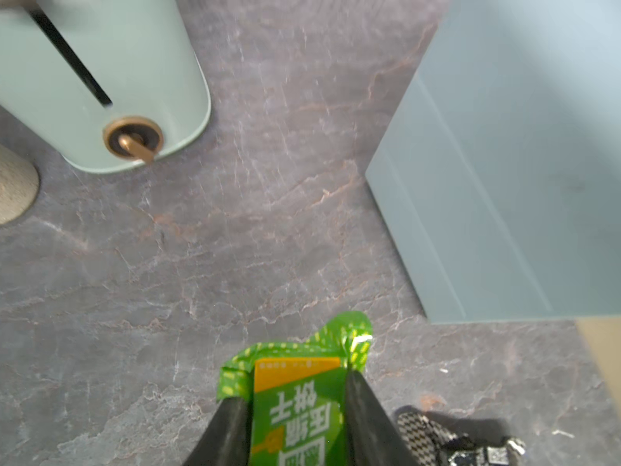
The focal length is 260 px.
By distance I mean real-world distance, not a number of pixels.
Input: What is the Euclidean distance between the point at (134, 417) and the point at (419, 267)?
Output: roughly 22.9 centimetres
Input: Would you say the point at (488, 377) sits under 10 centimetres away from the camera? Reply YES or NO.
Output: NO.
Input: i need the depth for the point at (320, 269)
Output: I'd estimate 22.1 centimetres.
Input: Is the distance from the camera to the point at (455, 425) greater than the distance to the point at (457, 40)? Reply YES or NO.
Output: YES.
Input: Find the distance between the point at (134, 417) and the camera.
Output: Close to 17.7 centimetres.
